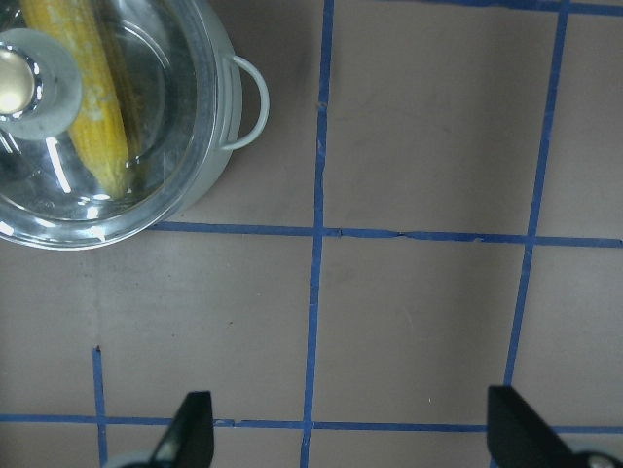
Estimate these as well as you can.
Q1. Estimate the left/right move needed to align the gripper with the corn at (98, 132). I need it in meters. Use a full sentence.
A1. The horizontal offset in the image from the tool tip to the corn at (98, 132) is 0.192 m to the left.

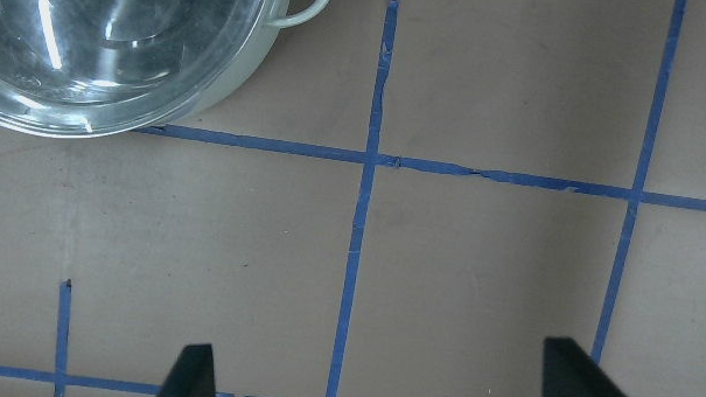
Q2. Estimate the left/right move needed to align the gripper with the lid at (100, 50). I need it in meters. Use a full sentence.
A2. The horizontal offset in the image from the tool tip to the lid at (100, 50) is 0.171 m to the left.

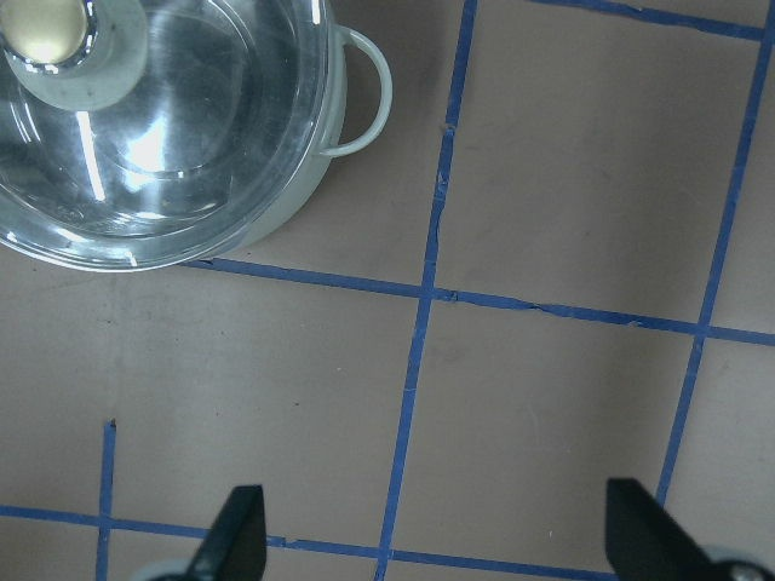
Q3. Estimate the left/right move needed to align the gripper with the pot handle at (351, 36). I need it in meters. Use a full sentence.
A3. The horizontal offset in the image from the tool tip to the pot handle at (351, 36) is 0.034 m to the left.

